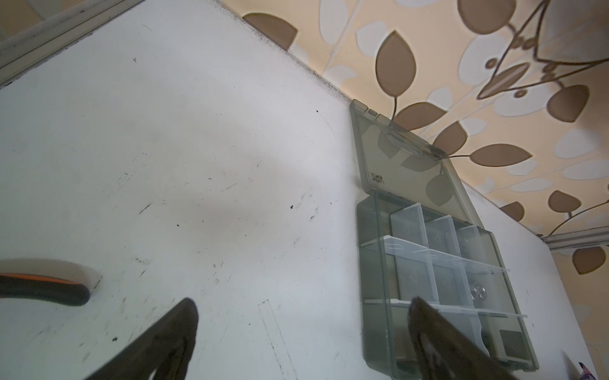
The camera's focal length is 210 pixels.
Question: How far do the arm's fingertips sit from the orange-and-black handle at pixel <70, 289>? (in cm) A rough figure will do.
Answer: 17 cm

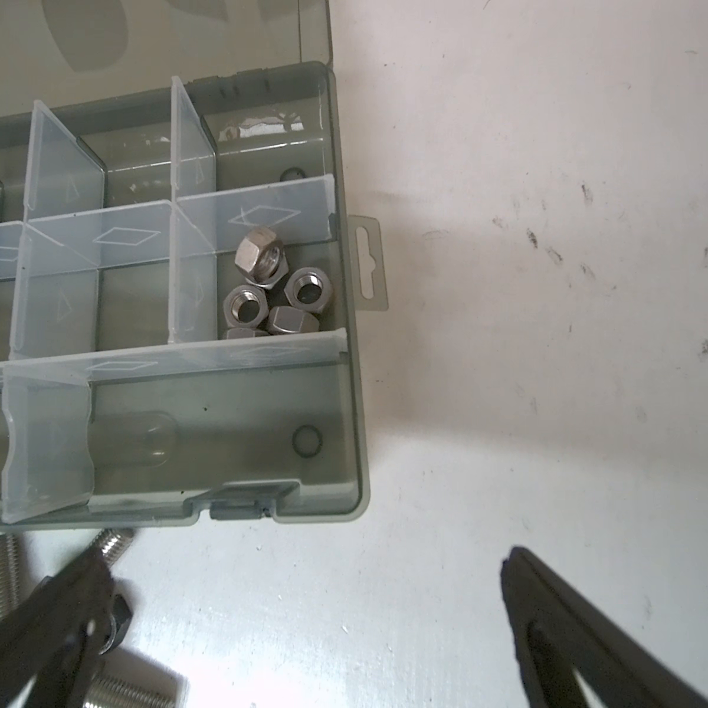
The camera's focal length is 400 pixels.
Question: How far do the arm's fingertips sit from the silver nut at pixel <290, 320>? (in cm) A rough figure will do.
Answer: 12 cm

